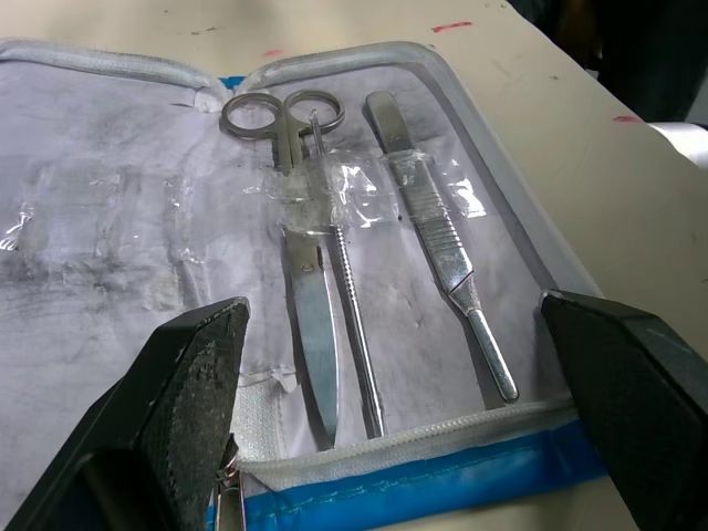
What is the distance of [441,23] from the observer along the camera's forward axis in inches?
8.23

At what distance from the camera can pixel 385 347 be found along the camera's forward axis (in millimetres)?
96

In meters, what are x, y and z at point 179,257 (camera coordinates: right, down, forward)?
(-0.045, -0.002, 0.112)

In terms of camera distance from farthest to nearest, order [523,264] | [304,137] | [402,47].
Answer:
[402,47], [304,137], [523,264]

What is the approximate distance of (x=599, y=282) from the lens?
4.33 inches

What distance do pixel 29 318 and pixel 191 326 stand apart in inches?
2.09

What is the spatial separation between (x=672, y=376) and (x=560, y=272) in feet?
0.154

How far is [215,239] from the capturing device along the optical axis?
0.116 meters

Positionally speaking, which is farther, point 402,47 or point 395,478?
point 402,47

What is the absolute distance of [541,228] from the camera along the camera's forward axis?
0.116 metres

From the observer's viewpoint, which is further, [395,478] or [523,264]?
[523,264]

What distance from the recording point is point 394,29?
20.5cm

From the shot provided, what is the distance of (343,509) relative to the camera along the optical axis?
0.261 feet

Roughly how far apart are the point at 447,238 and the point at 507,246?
0.60 inches

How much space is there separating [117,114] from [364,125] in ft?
0.280

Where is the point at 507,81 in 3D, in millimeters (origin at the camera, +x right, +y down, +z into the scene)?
(61, -73, 173)

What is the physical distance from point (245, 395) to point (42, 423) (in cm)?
3.9

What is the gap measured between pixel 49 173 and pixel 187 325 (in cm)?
8.9

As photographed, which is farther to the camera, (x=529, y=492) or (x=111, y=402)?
(x=529, y=492)

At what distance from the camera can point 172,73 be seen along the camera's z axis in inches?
6.51

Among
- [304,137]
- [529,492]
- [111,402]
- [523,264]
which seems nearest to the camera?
[111,402]

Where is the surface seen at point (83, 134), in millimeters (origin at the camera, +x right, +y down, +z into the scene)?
(-89, -43, 141)

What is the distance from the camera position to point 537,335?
97mm
